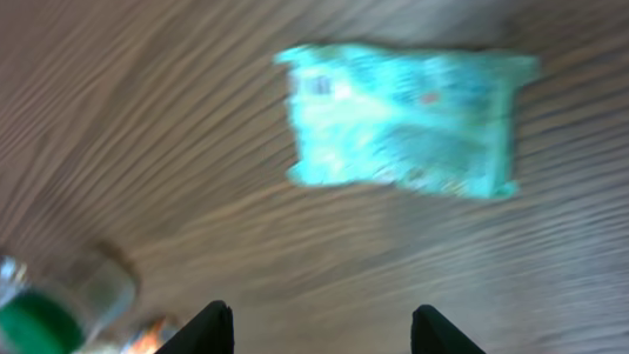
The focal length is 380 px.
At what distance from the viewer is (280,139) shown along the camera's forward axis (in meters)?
0.242

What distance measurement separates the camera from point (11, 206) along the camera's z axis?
38.8cm

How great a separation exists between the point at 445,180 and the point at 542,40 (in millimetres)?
77

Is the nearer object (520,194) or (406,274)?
(520,194)

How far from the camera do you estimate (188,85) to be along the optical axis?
9.80 inches

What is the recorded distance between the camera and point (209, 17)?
222mm

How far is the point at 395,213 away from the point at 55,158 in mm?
287

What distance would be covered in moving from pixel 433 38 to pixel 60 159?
0.311 metres

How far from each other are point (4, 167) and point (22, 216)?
0.056m

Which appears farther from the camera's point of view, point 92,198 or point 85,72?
point 92,198

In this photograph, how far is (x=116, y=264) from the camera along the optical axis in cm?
35.5

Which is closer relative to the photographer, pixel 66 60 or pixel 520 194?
pixel 520 194

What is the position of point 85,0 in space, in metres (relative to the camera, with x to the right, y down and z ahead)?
(-0.145, -0.112, 0.248)

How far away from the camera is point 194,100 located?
0.252 meters

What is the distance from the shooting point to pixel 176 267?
33.8cm

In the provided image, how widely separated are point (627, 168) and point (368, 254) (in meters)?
0.152

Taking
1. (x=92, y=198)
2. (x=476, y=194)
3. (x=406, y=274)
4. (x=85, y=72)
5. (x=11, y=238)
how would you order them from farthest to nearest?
(x=11, y=238)
(x=92, y=198)
(x=85, y=72)
(x=406, y=274)
(x=476, y=194)

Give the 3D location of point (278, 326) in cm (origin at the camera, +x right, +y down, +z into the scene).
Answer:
(-3.1, 12.8, 32.6)

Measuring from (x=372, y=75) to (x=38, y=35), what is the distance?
0.245m

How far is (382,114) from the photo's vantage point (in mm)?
188

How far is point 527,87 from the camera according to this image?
17.9 cm

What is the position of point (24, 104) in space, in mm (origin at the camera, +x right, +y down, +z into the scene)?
(-230, -58, 312)

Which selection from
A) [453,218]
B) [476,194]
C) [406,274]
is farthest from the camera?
[406,274]
